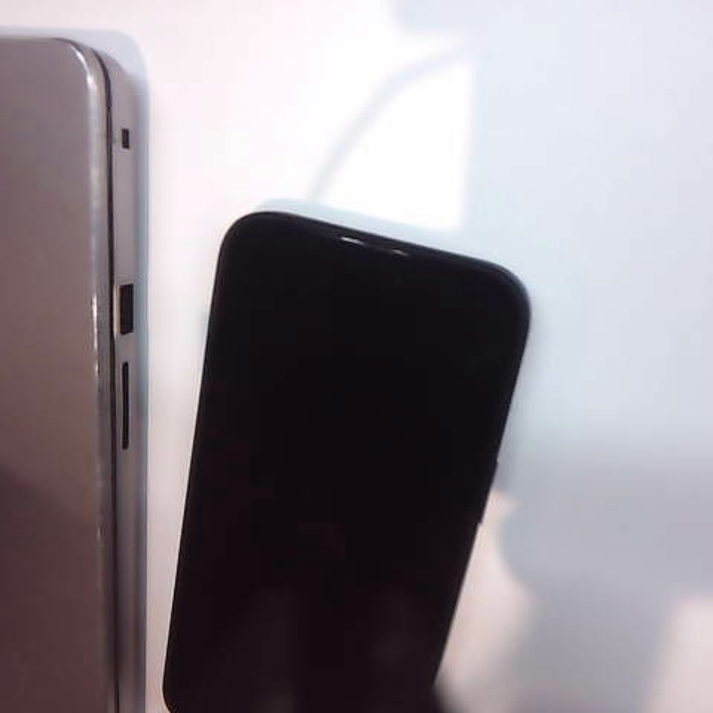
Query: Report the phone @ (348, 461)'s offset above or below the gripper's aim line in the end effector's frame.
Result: 0.037 metres down.
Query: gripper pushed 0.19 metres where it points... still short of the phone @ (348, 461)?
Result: No.
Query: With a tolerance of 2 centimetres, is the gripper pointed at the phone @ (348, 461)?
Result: No.
